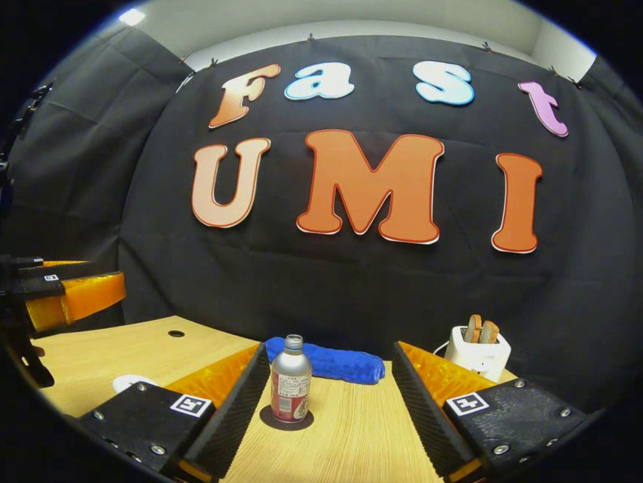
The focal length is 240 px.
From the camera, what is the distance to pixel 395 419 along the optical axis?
0.304 meters

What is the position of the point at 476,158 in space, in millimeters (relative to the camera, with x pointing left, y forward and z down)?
(-377, 463, -230)

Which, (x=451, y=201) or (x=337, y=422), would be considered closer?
(x=337, y=422)

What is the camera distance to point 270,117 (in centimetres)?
61.3

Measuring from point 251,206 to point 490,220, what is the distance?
59.0cm

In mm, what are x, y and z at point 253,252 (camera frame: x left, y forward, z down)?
(174, 600, 32)

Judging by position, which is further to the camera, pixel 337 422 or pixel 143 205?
pixel 143 205

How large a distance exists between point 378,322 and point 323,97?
70.8 cm

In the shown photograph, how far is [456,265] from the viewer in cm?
47.4

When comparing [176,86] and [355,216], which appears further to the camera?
[176,86]

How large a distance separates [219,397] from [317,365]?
487mm

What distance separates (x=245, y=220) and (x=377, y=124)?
17.48 inches

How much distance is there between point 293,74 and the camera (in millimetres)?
623

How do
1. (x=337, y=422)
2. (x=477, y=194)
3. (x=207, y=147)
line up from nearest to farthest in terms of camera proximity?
(x=337, y=422) < (x=477, y=194) < (x=207, y=147)

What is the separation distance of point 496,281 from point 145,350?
89.5cm

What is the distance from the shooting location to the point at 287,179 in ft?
1.874

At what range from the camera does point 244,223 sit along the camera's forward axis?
0.606m

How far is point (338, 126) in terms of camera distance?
556 millimetres

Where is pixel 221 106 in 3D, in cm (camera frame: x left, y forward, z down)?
(36.0, 67.0, -54.4)

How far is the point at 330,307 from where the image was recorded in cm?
55.1

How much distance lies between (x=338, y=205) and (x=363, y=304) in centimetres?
26.6

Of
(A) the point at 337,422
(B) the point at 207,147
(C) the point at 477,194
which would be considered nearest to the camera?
(A) the point at 337,422

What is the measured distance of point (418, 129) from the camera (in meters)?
0.505
